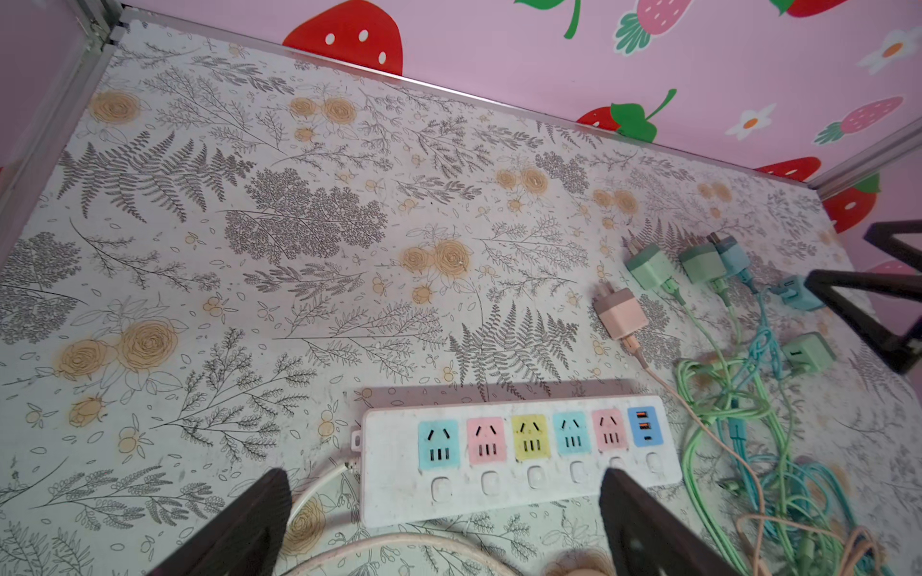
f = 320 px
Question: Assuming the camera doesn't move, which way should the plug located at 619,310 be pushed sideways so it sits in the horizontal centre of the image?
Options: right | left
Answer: left

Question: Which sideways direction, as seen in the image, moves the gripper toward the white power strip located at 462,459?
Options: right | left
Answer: right

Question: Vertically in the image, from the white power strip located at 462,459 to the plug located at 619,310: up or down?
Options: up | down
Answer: up

